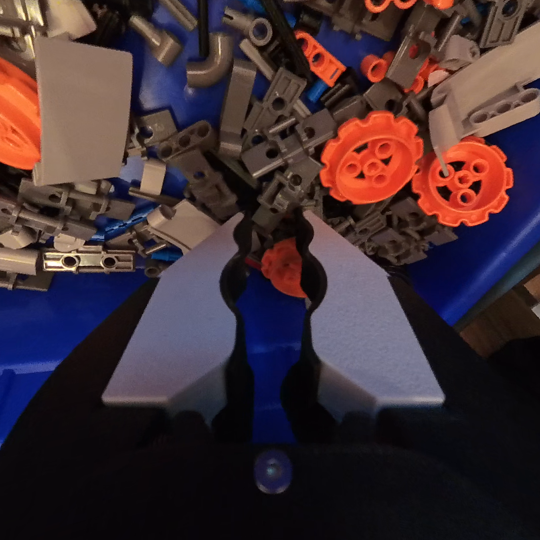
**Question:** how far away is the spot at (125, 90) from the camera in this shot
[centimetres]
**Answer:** 9.2

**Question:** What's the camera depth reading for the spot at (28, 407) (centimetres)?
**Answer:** 6.5

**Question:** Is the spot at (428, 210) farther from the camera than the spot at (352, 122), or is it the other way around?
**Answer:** spot at (428, 210)

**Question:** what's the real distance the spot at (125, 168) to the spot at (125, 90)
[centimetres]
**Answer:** 4.1

